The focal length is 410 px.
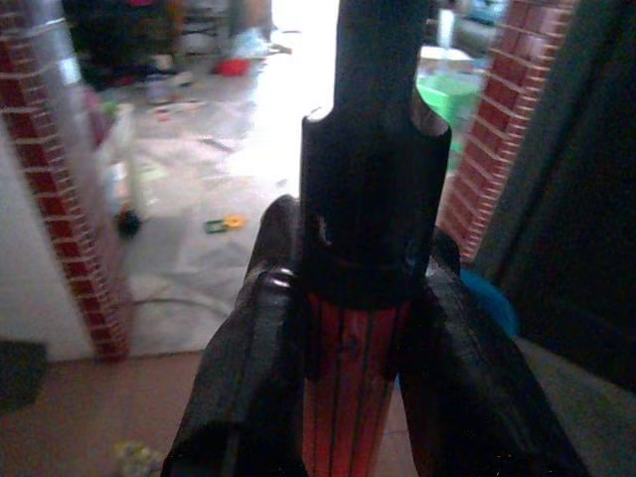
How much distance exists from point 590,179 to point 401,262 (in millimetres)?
1007

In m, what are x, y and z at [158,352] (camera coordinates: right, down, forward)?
(-0.400, 0.283, 0.986)

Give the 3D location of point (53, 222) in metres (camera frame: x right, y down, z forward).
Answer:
(-0.492, -0.027, 0.736)

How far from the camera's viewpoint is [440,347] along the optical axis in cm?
6.6

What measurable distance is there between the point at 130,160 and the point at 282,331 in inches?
53.77

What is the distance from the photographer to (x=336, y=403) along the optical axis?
87 mm

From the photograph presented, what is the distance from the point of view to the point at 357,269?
66 millimetres

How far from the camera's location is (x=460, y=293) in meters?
0.074

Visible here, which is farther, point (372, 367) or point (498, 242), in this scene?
point (498, 242)

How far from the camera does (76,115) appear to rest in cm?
75.1

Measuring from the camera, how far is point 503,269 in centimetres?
108.1

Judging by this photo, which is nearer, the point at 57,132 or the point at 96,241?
the point at 57,132

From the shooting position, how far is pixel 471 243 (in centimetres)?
103.1

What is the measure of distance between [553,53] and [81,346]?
1.185 meters

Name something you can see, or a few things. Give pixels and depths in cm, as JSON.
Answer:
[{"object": "red broom handle", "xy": [349, 382], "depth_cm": 8.1}]

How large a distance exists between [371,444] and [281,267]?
5.6cm

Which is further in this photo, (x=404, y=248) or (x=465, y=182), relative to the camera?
(x=465, y=182)

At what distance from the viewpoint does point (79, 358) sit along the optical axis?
3.126ft
